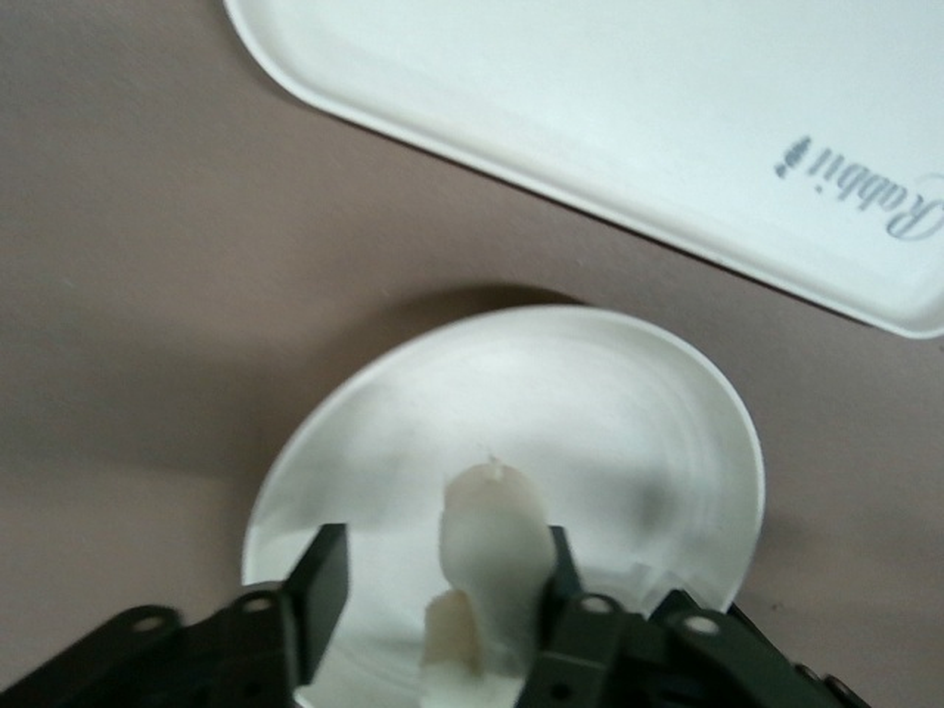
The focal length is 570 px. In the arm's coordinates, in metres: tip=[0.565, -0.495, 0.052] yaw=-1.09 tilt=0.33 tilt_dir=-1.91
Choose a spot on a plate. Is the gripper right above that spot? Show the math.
Plate: pixel (634, 435)
Going straight down, the gripper lands at: (440, 576)
Error right in the picture ~ 0.086 m
Error up in the picture ~ 0.011 m
Picture right, in the arm's axes = (cos(yaw), sin(yaw)) = (cos(-1.09), sin(-1.09)) = (0.462, -0.887)
Picture up, in the arm's axes = (-sin(yaw), cos(yaw)) = (0.887, 0.462)
Move = error right * picture right + error up * picture up = 0.086 * (0.462, -0.887) + 0.011 * (0.887, 0.462) = (0.049, -0.071) m
Target = tip + move = (0.565, -0.495) + (0.049, -0.071) = (0.614, -0.566) m
Distance to move = sqrt(0.049**2 + (-0.071)**2) = 0.086 m
Lined up (within 0.02 m)? 0.086 >= 0.02, so no
